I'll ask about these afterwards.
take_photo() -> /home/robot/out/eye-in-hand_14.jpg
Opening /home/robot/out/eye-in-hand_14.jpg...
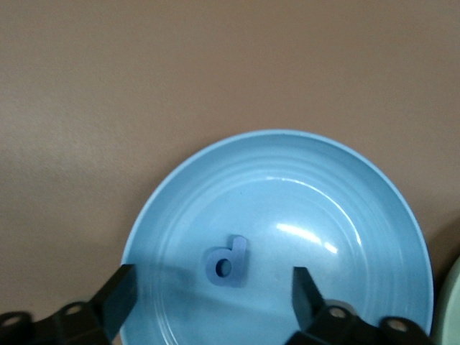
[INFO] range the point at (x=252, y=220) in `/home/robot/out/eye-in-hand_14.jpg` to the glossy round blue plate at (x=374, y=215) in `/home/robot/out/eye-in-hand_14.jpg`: 3.4 inches.
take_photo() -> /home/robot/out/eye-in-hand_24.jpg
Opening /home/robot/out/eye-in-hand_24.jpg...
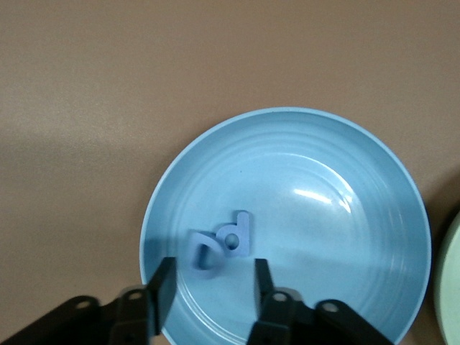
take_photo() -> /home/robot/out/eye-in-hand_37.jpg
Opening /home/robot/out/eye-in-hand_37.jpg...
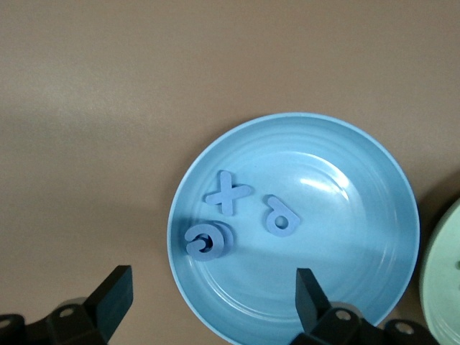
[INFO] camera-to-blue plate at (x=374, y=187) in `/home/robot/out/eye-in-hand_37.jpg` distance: 8.9 inches.
